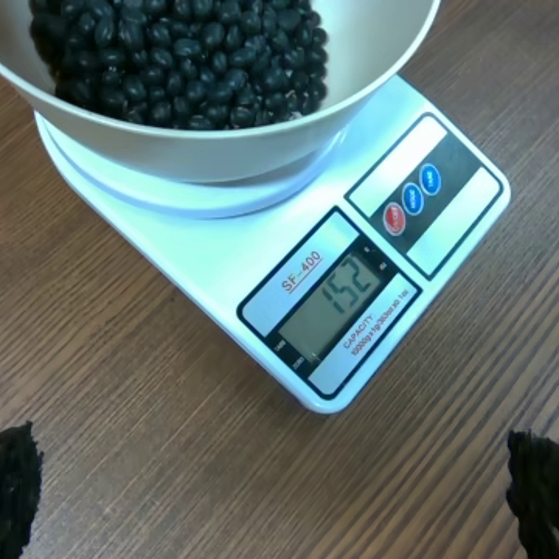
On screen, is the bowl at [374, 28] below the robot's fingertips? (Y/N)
N.
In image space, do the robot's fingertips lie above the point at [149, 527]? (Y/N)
Y.
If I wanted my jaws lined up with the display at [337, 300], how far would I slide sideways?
2.3 cm to the right.
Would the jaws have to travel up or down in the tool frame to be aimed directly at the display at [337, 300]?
Down.
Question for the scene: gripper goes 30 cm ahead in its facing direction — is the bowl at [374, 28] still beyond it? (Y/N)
N.
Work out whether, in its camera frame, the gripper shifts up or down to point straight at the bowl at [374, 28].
Up.
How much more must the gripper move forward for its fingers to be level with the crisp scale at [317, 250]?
About 13.5 cm.
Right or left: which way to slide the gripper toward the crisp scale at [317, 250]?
Right.
